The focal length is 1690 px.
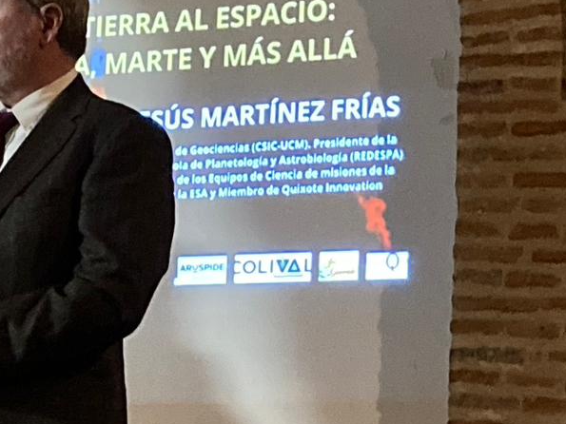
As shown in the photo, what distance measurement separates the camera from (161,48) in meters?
4.37

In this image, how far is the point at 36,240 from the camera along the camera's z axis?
2.53 meters

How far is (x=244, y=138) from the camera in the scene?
4248 millimetres

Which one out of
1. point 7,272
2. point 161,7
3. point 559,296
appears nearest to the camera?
point 7,272

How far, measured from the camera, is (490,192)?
3843 mm

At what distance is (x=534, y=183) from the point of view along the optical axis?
12.5 ft

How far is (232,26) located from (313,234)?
60 cm

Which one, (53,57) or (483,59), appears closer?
(53,57)

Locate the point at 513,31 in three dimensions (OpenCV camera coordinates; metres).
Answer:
(0.52, -0.41, 3.93)

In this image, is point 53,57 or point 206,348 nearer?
point 53,57

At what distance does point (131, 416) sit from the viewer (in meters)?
4.23

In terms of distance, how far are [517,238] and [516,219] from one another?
44mm

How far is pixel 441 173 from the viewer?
4.11 metres

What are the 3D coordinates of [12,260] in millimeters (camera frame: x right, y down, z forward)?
(-405, 73, 2525)

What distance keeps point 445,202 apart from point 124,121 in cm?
163

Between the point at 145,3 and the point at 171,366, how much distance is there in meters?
0.96

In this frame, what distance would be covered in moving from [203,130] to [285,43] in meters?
0.31

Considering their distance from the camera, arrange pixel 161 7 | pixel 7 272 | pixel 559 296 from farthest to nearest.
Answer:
pixel 161 7
pixel 559 296
pixel 7 272

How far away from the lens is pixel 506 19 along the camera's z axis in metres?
3.95

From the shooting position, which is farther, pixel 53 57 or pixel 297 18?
pixel 297 18

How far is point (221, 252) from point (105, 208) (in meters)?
1.70

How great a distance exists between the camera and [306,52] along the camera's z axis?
428 centimetres

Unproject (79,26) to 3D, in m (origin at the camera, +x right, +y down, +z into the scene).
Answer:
(-0.33, -0.30, 2.75)
